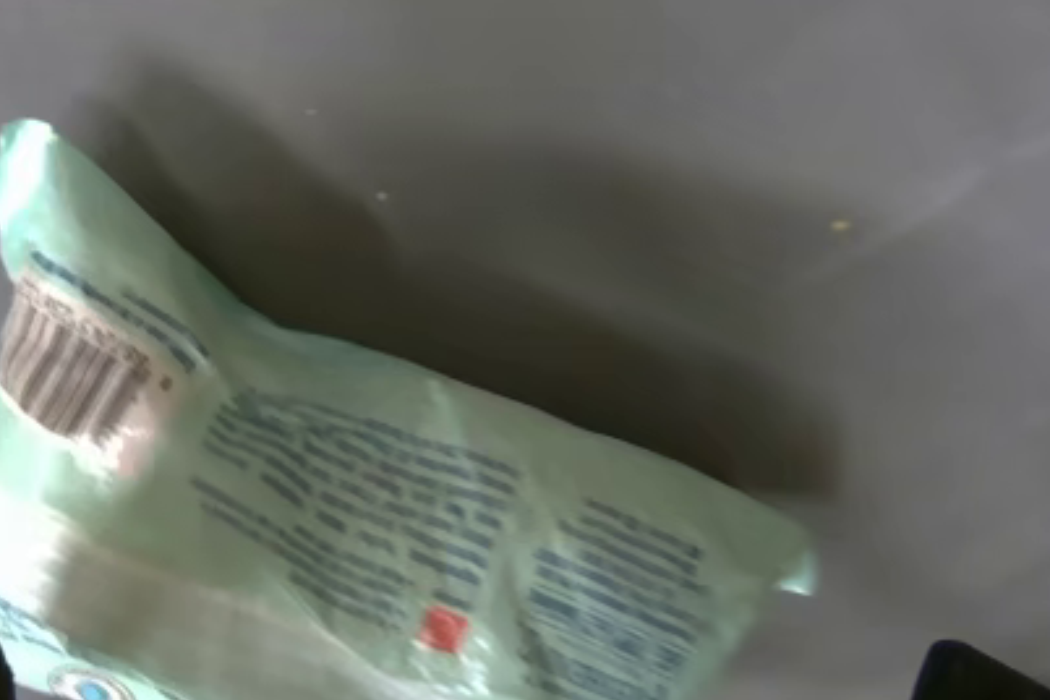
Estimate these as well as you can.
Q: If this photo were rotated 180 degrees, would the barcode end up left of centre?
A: no
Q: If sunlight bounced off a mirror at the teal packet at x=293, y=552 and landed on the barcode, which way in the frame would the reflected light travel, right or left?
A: left
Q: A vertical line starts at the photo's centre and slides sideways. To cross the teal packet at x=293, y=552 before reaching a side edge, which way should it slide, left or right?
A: left
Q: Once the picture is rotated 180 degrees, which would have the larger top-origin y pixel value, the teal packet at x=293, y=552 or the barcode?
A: the barcode
